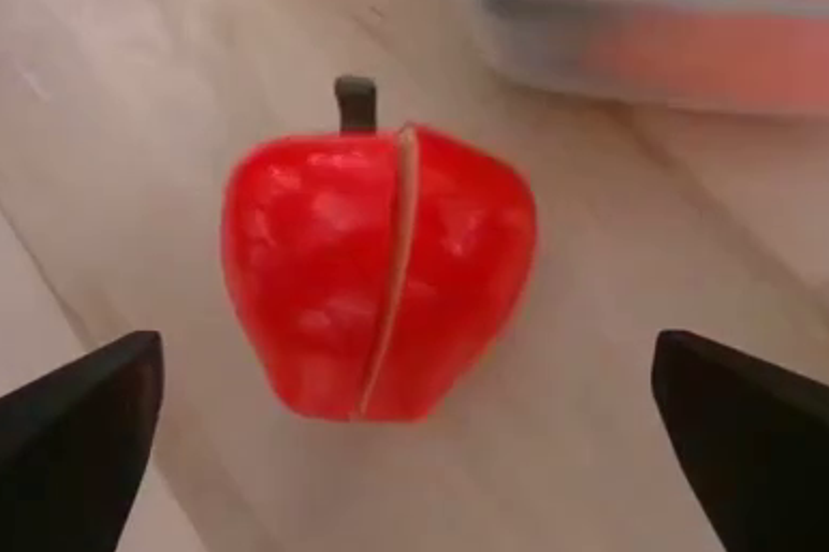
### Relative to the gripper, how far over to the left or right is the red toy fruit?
I'd say 0.7 cm left.

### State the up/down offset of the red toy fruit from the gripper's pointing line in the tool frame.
A correction of 1.2 cm up.

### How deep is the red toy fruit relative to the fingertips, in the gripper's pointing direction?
Still 0.8 cm.

